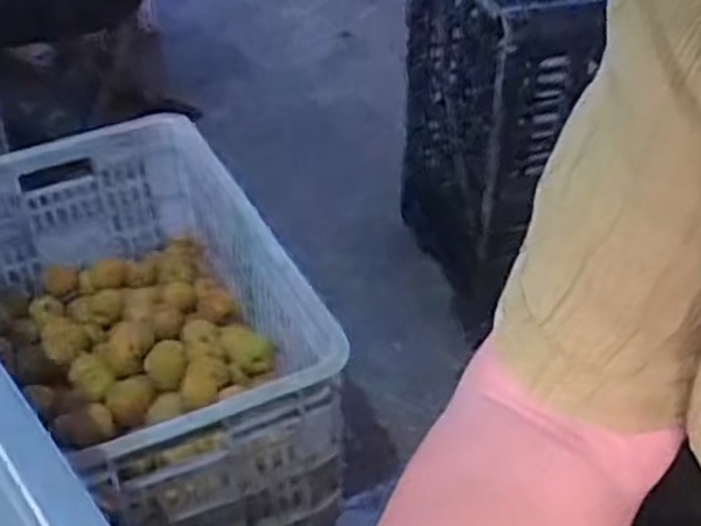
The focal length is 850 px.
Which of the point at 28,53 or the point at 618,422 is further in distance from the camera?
the point at 28,53

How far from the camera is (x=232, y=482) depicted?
0.80 m

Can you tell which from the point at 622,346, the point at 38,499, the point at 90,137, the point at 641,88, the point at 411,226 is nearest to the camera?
the point at 641,88

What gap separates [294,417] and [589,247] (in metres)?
0.52

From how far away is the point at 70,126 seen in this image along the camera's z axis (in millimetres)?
1648

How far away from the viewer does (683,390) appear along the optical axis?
30.8 centimetres

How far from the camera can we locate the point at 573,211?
11.55 inches

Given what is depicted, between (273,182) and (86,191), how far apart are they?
1.463 ft

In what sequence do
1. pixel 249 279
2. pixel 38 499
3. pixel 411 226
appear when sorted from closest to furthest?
pixel 38 499 < pixel 249 279 < pixel 411 226

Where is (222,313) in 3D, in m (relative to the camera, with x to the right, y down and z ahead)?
(-0.161, 0.063, 1.049)

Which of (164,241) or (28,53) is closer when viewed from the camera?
(164,241)

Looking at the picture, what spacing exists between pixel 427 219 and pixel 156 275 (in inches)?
17.16

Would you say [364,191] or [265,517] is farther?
[364,191]

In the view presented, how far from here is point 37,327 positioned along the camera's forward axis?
3.592ft

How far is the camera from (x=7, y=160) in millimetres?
1055

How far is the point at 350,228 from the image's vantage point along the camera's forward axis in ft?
4.45

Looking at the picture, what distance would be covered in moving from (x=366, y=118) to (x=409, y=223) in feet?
1.39

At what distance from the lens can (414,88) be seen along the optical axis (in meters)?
1.20

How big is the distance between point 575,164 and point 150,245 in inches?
38.74

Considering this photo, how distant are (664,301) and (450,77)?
929 mm

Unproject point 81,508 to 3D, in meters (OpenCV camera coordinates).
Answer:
(-0.135, 0.124, 0.416)

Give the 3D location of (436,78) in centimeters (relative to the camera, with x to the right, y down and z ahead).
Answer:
(11.9, -25.7, 119.6)

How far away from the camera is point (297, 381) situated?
72.8cm
